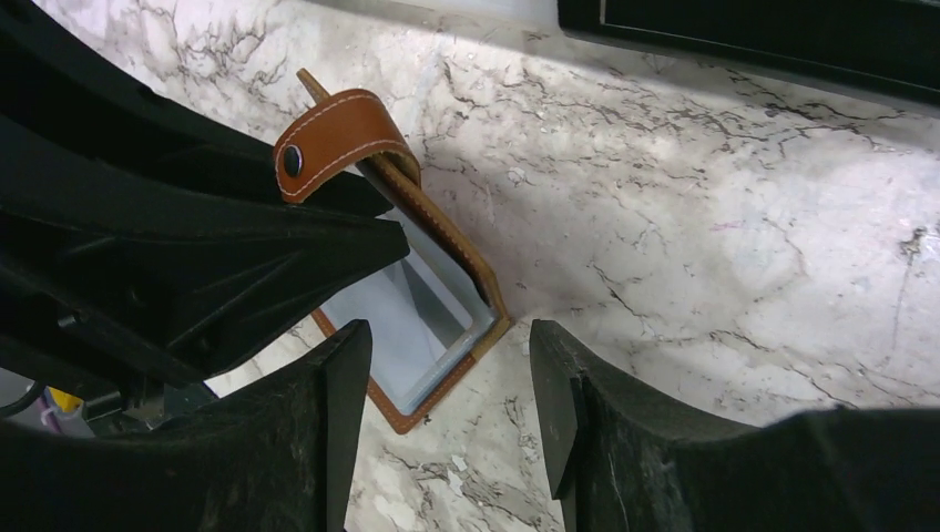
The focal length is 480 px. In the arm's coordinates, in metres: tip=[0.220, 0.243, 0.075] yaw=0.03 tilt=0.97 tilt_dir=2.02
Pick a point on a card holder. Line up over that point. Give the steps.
Card holder: at (429, 302)
Going straight down, the gripper lands at: (530, 309)
Gap right in the image ≈ -0.036 m
Gap up in the image ≈ 0.003 m
Image right, in the arm's axes = (cos(yaw), sin(yaw)) = (cos(0.03), sin(0.03)) = (1.000, 0.030)
Image up, in the arm's axes = (-sin(yaw), cos(yaw)) = (-0.030, 1.000)
Move = gap right · image right + gap up · image up = -0.036 · (1.000, 0.030) + 0.003 · (-0.030, 1.000) = (-0.036, 0.002) m
New position = tip + move = (0.220, 0.243) + (-0.036, 0.002) = (0.184, 0.245) m
Distance to move = √((-0.036)² + 0.002²) = 0.036 m
Lined up before moving (within 0.02 m)? 0.036 ≥ 0.02, so no
